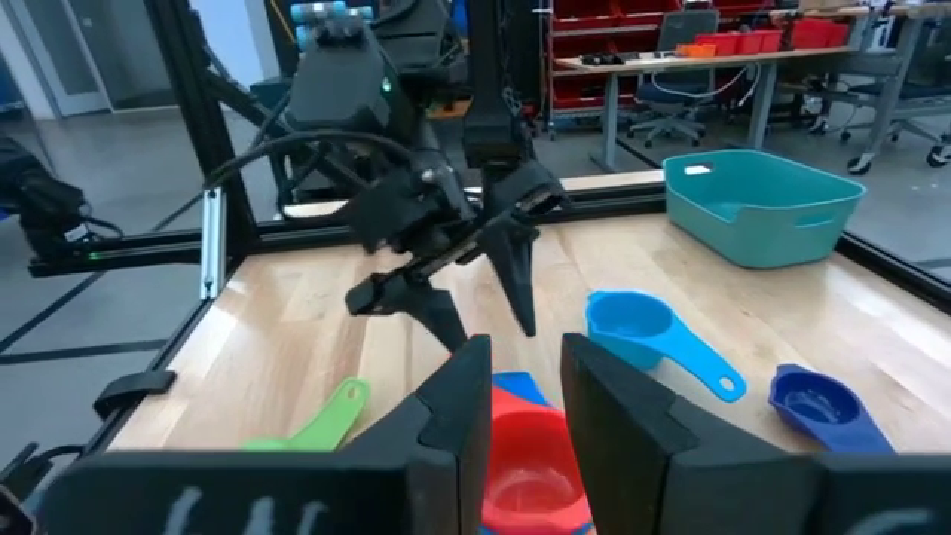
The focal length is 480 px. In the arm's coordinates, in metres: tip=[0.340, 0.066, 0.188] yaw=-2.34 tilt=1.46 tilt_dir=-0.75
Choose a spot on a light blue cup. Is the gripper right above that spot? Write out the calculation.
Light blue cup: pixel (635, 326)
Where the gripper would land: below the image
Gap right in the image ≈ 0.101 m
Gap up in the image ≈ 0.255 m
Image right, in the arm's axes = (cos(yaw), sin(yaw)) = (cos(-2.34), sin(-2.34)) = (-0.696, -0.718)
Image up, in the arm's axes = (-sin(yaw), cos(yaw)) = (0.718, -0.696)
Move = gap right × image right + gap up × image up = 0.101 × (-0.696, -0.718) + 0.255 × (0.718, -0.696) = (0.113, -0.250) m
New position = tip + move = (0.340, 0.066) + (0.113, -0.250) = (0.453, -0.184) m
Distance to move = √(0.113² + (-0.250)²) = 0.274 m
Lined up (within 0.02 m)? 0.274 ≥ 0.02, so no
